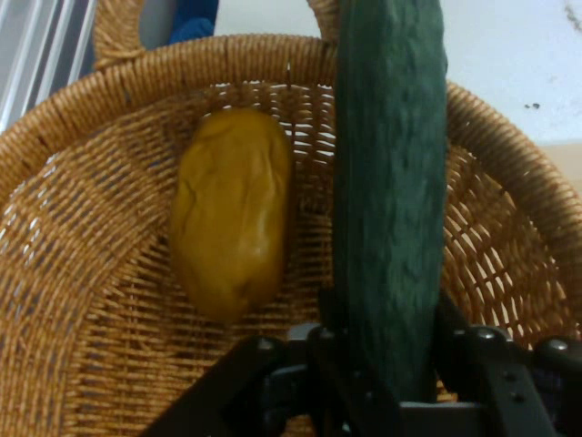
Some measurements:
In reality, the yellow-brown potato is 49 millimetres wide.
The image puts the cucumber at a depth of 147 millimetres.
In real life, the yellow-brown potato is about 93 millimetres long.
